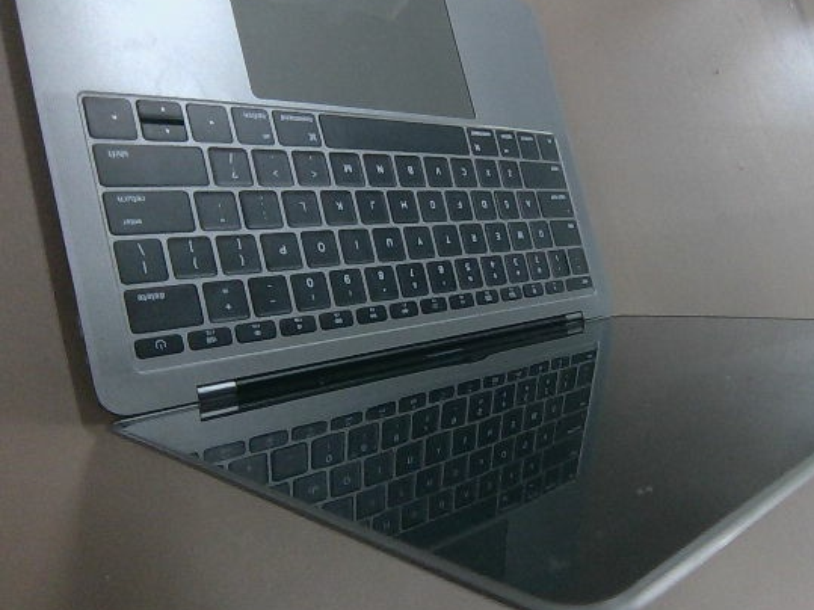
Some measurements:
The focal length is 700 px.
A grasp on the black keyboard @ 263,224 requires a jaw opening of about 10.3 centimetres.
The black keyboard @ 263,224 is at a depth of 29.8 centimetres.
